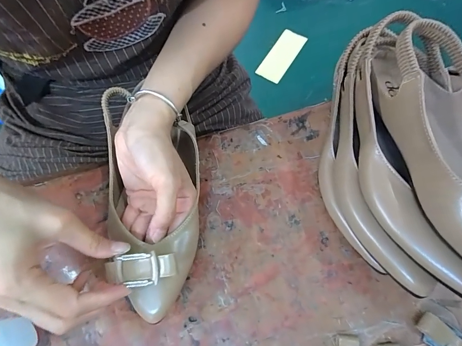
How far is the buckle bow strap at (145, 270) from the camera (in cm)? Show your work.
Edge pixels: (105, 273), (176, 265)
True span ≈ 5.9 cm
Span in the image = sqrt((176 - 105)^2 + (273 - 265)^2) = 71 px
Focal length ≈ 270 px
Distance from the camera = focal length * true span / span in the image = 270 * 5.9 / 71 = 22.4 cm
